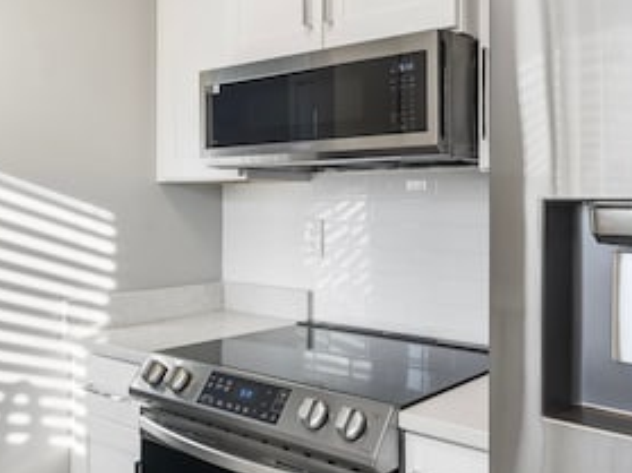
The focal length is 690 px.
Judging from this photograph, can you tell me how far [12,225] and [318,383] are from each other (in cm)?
113

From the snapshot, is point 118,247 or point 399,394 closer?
point 399,394

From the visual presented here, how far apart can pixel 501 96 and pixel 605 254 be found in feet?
0.93

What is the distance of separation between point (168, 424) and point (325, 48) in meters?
1.05

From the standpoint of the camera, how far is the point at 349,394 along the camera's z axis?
4.71ft

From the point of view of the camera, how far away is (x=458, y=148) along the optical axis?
5.21 feet

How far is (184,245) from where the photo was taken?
8.48ft

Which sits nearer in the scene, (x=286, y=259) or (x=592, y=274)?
(x=592, y=274)

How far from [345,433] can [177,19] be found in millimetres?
1620

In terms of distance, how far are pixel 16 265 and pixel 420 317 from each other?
48.5 inches

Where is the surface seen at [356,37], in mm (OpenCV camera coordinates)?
(105, -504, 1774)

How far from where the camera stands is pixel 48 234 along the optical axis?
7.12 ft

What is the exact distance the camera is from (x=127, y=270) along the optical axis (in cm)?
239

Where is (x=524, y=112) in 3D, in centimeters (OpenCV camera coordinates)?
(31, -18, 103)

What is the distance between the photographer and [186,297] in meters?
2.57

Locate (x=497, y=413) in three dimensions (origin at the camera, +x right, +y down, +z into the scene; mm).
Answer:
(282, 276, 1059)

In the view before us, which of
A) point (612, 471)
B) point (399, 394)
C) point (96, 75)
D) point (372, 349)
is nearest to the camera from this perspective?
point (612, 471)

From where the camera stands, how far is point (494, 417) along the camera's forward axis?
41.8 inches

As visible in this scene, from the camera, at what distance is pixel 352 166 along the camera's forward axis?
2.01m

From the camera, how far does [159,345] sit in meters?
2.04

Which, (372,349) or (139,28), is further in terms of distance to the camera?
(139,28)

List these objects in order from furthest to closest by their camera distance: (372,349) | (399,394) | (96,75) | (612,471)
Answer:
(96,75) > (372,349) > (399,394) > (612,471)

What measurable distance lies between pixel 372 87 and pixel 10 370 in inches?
53.5
